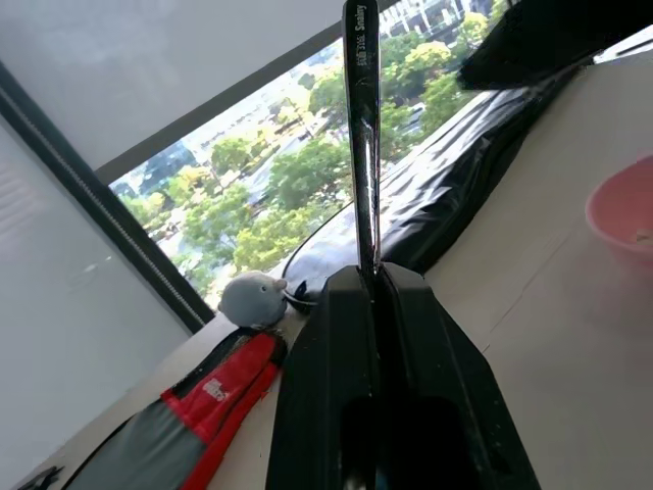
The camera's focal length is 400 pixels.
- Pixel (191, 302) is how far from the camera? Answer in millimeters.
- It's roughly 934 mm from the lens.
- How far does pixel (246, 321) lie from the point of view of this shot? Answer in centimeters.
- About 47 cm from the camera.
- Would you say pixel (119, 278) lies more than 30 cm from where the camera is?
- yep
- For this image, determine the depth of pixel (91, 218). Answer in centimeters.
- Its depth is about 79 cm.
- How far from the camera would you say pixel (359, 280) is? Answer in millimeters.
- The camera is 88 mm from pixel (359, 280).
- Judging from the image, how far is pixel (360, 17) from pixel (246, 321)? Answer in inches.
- approx 16 in
